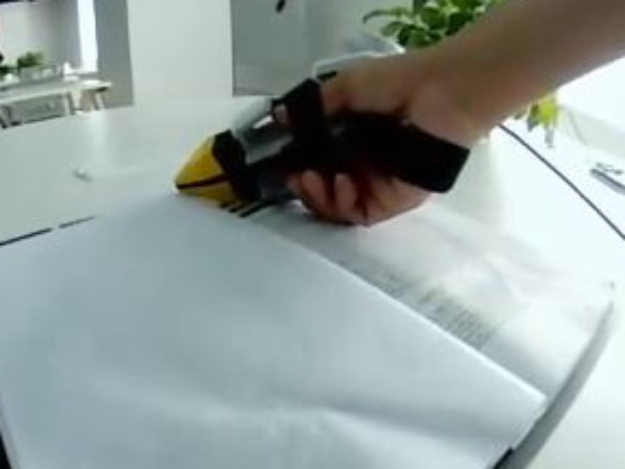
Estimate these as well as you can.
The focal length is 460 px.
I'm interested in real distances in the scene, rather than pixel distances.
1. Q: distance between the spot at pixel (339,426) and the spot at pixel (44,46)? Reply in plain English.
I get 7032 mm.
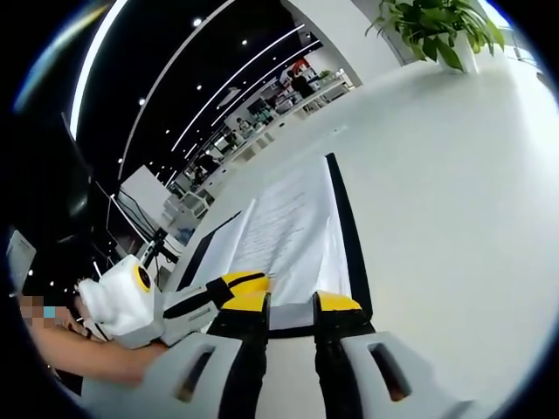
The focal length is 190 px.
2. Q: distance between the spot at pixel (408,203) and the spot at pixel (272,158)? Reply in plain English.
I get 616 mm.
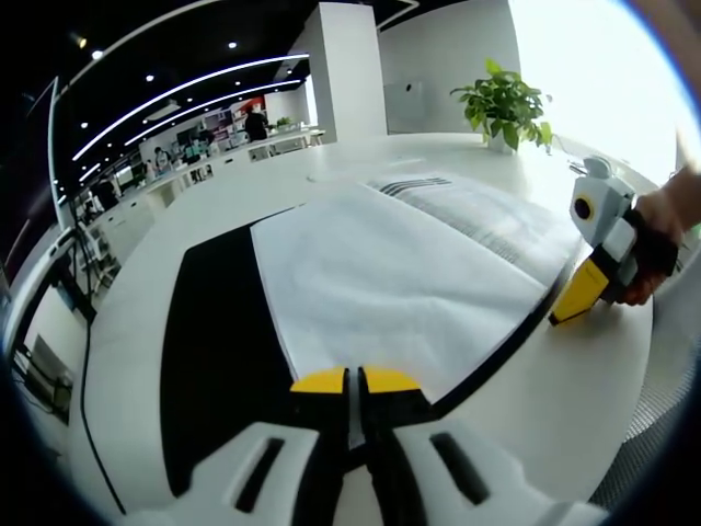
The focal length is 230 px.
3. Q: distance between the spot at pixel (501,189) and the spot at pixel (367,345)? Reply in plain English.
I get 369 mm.
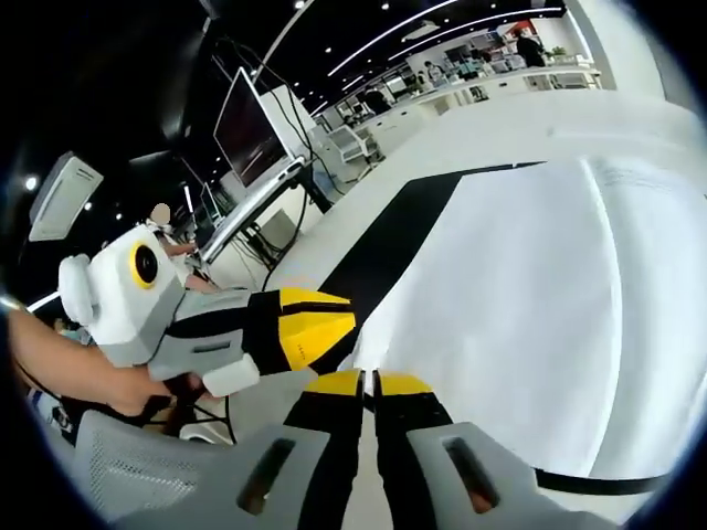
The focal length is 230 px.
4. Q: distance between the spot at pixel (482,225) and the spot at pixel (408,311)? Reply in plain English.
I get 109 mm.
